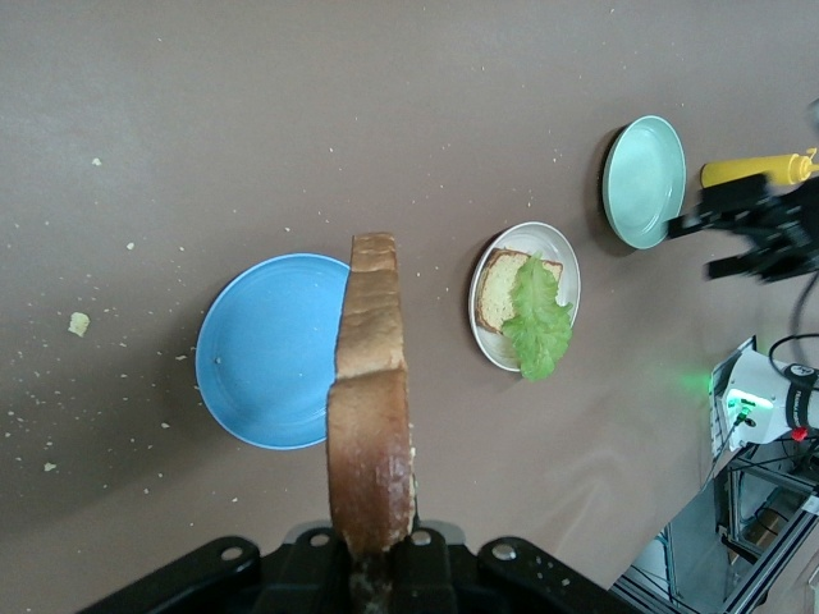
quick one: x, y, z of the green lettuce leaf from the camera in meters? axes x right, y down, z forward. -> (0.162, 0.025, 0.642)
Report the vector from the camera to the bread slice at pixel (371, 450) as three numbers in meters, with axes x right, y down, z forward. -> (-0.010, 0.031, 0.111)
